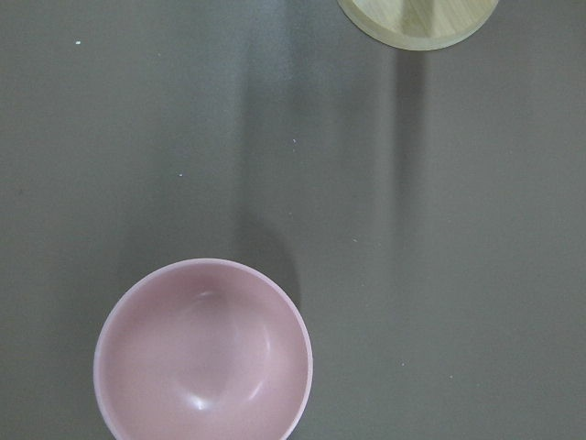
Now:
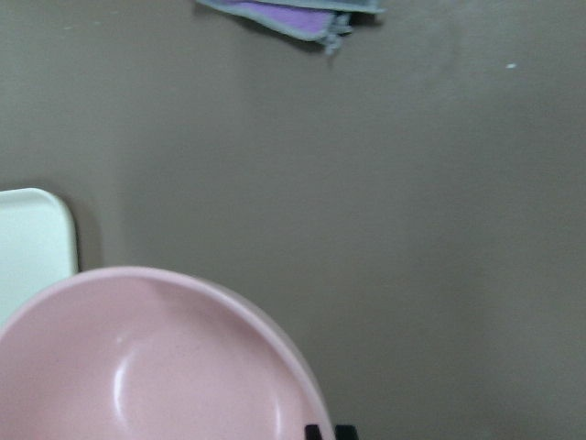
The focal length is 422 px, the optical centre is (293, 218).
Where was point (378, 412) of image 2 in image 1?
out of view
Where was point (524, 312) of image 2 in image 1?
[16, 225]
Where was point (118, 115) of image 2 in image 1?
out of view
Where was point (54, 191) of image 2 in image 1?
out of view
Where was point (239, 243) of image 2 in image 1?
out of view
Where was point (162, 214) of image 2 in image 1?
out of view
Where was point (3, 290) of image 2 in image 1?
out of view
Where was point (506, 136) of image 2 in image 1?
[35, 88]
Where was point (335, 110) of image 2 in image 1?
out of view
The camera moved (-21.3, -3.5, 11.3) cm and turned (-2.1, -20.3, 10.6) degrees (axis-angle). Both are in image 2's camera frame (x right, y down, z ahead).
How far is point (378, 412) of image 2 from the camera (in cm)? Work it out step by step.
Same point in image 1: out of view, so can't triangulate
Depth by eye ~ 26.5 cm
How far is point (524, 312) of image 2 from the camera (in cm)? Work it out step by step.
Same point in image 1: (16, 225)
Lens distortion: small
Corrected for the turn = (16, 225) rotated by (2.1, 20.3, -10.6) degrees = (199, 241)
Parallax in x = 199 - 524 = -325 px
Pixels from centre = 199 - 293 = -94 px
Depth = (focal length * move right - pixels from centre * move ahead) / parallax = (422 * (-21.3) - (-94) * 11.3) / (-325) = (-8988.6 - (-1062.2)) / (-325) = -7926.4 / (-325) = 24.4 cm
